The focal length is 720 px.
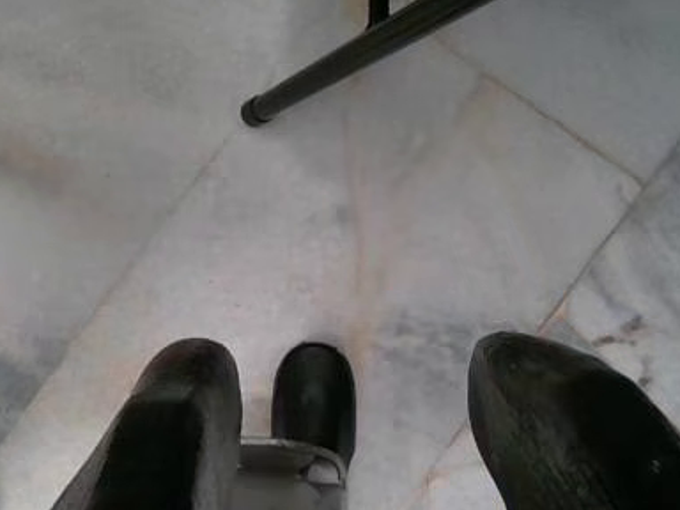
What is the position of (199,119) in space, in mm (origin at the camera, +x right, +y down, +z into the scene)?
(-127, -121, 646)

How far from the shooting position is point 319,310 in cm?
63.7

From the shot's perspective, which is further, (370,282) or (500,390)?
(370,282)

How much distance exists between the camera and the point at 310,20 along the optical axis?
65.4cm

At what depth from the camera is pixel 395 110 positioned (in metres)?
0.652

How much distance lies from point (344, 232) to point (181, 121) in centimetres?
17.8

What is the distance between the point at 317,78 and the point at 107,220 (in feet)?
0.839

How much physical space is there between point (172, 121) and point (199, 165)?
0.154 feet

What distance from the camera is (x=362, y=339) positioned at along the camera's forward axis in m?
0.638

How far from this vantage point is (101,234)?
0.638m

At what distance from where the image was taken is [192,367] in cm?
8.6

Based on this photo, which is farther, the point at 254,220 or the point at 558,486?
the point at 254,220

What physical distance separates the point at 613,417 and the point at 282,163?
58.7 cm

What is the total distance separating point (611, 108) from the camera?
2.168 ft

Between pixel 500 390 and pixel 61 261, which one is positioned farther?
pixel 61 261

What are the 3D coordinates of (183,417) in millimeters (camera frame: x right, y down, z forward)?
(-16, 17, 72)

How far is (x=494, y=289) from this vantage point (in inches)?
25.43

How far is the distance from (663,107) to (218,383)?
0.662m

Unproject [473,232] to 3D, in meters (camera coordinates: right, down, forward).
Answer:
(0.117, -0.018, 0.648)

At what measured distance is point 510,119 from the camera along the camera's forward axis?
2.152 feet

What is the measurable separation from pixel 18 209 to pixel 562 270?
494 mm
